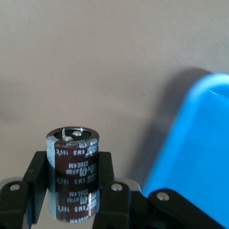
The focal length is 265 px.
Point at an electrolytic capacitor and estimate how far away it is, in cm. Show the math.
Position in the image: (73, 173)
Endpoints: (73, 126), (73, 223)
Apparent span = 223 − 126 = 97 px
True span ≈ 5.2 cm
Depth = focal length × true span ÷ apparent span = 265 × 5.2 ÷ 97 = 14.2 cm
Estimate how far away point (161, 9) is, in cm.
28.5
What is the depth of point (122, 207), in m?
0.10
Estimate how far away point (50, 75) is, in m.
0.29
